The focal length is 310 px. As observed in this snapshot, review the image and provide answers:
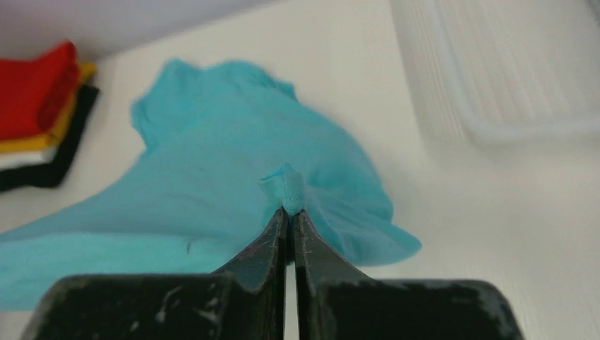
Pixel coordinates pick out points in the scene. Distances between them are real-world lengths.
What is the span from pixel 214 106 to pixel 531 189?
16.58 inches

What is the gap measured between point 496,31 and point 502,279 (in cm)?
30.8

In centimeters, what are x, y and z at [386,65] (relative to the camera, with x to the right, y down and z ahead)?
(12.1, -14.9, 42.8)

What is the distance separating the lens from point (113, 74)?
0.632 m

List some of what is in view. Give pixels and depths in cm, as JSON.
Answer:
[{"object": "shirt", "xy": [177, 191], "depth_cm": 42.5}]

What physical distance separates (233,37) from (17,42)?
468mm

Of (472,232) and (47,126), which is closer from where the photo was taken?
(472,232)

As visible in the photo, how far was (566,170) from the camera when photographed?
0.306 meters

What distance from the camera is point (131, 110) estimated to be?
539 millimetres

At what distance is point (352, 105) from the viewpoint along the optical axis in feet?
1.370

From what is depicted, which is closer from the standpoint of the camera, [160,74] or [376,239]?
[376,239]

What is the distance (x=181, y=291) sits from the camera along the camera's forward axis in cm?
3.3

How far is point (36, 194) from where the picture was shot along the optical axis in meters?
0.562

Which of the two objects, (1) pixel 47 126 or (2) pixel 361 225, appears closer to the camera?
(2) pixel 361 225

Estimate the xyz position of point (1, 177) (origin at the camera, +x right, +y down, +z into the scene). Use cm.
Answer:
(-54.7, 1.0, 55.3)

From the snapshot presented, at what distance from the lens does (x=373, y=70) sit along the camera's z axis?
0.431 meters

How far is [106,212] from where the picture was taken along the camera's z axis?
44.5cm

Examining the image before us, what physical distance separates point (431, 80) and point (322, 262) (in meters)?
0.381
